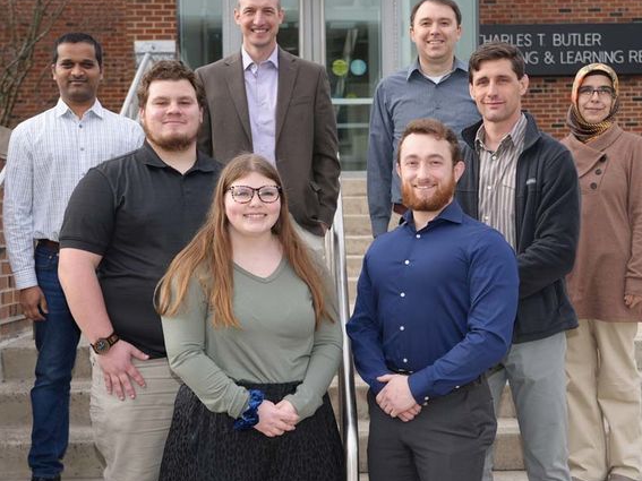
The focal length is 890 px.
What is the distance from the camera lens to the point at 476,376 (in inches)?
101

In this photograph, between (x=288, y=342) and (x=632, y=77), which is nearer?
(x=288, y=342)

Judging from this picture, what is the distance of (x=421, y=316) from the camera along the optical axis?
8.59ft

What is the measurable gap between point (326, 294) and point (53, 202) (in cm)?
129

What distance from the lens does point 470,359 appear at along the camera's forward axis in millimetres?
2519

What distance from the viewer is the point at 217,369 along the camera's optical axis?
2494mm

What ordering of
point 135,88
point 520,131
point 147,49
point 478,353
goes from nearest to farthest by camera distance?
1. point 478,353
2. point 520,131
3. point 135,88
4. point 147,49

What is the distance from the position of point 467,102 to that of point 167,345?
1.61 metres

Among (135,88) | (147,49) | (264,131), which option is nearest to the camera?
(264,131)

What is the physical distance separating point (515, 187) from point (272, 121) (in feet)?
3.56

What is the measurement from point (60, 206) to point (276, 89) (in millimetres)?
964

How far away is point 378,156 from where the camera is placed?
11.6 feet

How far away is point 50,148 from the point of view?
3.38 metres

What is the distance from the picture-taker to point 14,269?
3.35 m

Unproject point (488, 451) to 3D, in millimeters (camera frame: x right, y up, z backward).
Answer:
(551, -692, -2902)

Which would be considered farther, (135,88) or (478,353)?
(135,88)

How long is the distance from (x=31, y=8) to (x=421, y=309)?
26.8 ft

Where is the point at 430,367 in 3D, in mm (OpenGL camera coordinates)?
(315, -364, -2538)

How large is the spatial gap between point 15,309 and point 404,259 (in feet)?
8.98

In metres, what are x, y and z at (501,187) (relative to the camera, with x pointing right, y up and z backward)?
(0.61, 0.18, -3.00)

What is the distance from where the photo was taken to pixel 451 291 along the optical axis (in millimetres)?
2610

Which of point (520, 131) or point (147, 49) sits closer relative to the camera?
point (520, 131)

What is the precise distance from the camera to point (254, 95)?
359 cm
